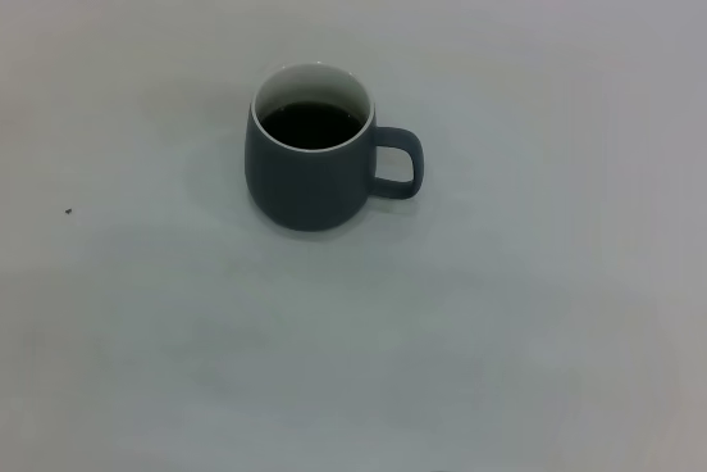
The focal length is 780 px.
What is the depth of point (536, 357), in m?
0.530
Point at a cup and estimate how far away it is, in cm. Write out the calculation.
Location: (316, 168)
Endpoints: (294, 65), (353, 216)
Apparent size = √((353 - 294)² + (216 - 65)²) = 162 px
Actual size ≈ 11.2 cm
Depth = focal length × actual size / apparent size = 780 × 11.2 / 162 = 53.9 cm
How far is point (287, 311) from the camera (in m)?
0.540
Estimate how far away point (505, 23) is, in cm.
69.2
